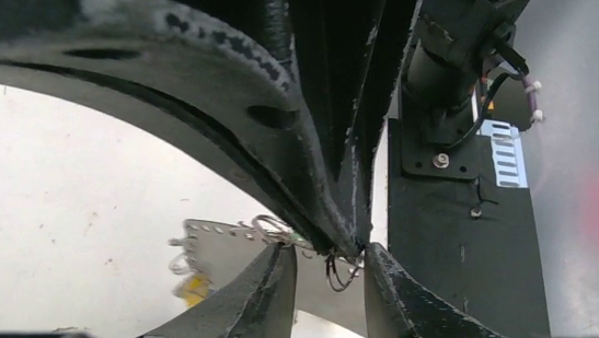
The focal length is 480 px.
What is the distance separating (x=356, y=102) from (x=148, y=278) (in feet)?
0.947

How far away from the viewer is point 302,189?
4.02 inches

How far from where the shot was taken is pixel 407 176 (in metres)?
0.404

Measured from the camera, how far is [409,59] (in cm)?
42.6

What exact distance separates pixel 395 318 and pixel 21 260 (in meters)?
0.347

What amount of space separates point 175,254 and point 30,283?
0.101 m

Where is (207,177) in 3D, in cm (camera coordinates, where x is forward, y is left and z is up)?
(39.2, 7.4, -0.7)

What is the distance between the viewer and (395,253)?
37.0 centimetres

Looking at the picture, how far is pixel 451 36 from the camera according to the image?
13.27 inches

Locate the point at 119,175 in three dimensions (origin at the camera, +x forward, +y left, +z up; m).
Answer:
(0.389, 0.143, -0.006)

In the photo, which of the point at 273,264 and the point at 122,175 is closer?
the point at 273,264

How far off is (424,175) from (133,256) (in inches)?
9.51

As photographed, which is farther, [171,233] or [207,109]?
[171,233]

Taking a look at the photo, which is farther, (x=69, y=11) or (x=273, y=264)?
(x=273, y=264)

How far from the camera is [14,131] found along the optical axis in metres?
0.405

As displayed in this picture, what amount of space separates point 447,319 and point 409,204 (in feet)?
1.038

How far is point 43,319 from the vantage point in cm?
33.1

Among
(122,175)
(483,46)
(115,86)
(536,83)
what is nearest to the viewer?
(115,86)

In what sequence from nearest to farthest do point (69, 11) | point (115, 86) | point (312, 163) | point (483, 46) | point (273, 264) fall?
point (69, 11) → point (115, 86) → point (312, 163) → point (273, 264) → point (483, 46)

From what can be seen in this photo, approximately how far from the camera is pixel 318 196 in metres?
0.104

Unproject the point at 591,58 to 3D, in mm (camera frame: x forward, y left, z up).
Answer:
(489, -311, 118)

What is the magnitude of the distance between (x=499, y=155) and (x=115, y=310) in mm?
342

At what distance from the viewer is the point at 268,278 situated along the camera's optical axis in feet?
0.358
